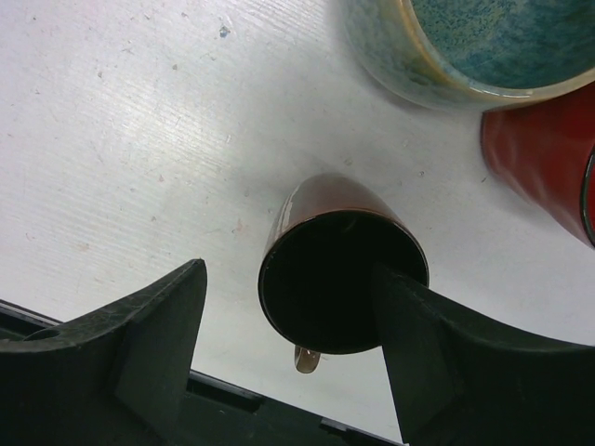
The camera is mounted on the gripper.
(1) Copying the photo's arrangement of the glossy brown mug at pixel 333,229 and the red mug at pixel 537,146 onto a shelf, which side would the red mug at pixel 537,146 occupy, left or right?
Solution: right
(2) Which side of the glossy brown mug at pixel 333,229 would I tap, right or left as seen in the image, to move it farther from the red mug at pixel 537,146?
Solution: right
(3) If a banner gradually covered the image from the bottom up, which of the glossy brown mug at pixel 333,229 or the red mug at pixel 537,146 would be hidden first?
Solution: the glossy brown mug
